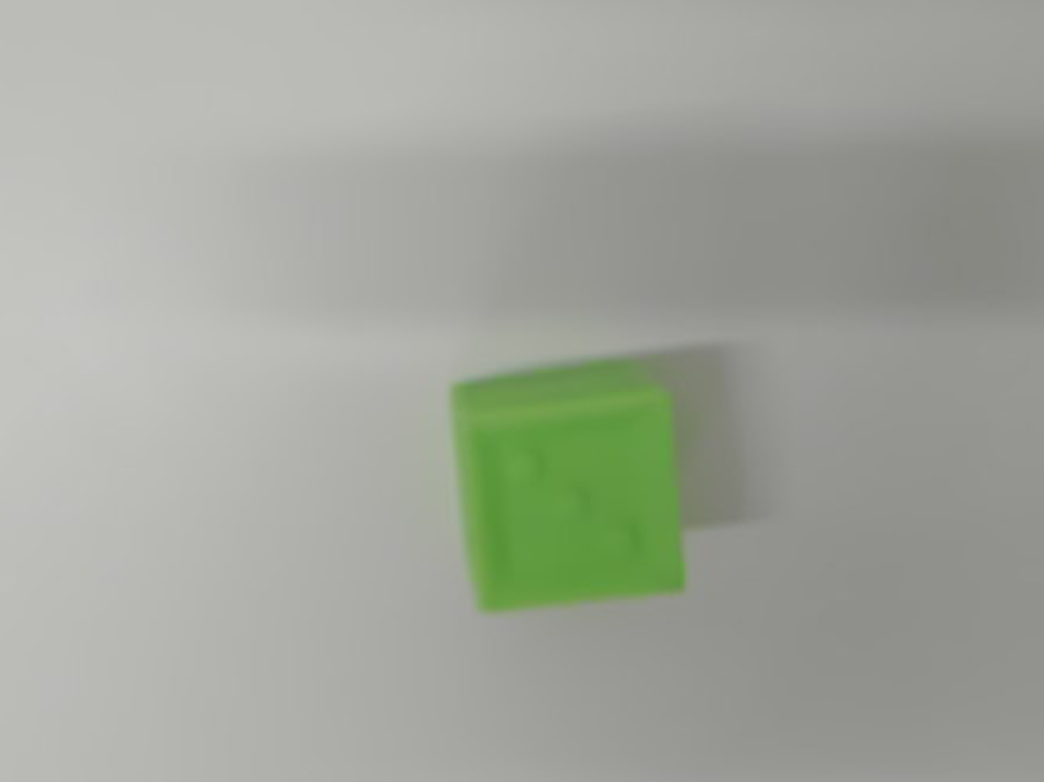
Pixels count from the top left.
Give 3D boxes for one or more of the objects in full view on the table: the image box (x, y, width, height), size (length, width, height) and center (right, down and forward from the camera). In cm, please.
1. green cube: [454, 361, 231, 249], [5.7, 5.5, 5.3], [0.9, 2.4, 33.9] cm

